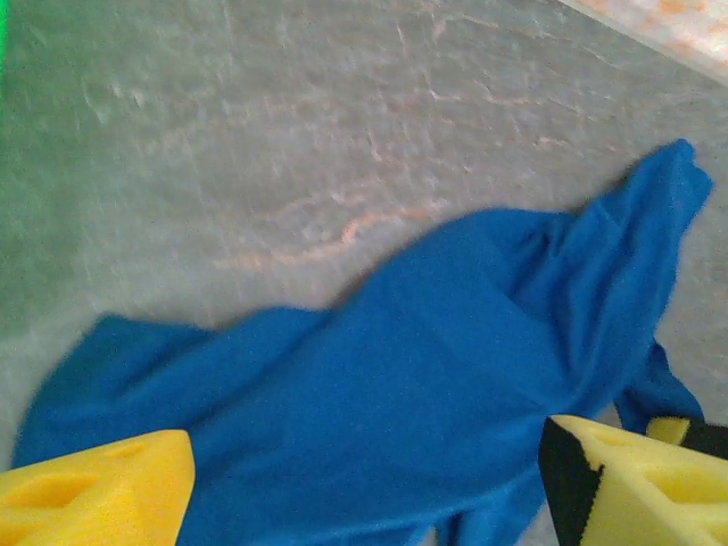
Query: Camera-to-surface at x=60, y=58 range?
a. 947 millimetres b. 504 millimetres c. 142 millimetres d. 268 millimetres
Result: d
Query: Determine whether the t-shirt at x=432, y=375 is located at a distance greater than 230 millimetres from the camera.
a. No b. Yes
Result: b
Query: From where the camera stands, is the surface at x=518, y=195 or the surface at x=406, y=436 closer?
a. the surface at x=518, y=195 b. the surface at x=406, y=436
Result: b
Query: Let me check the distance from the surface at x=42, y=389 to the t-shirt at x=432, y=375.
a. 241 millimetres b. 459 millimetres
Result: a
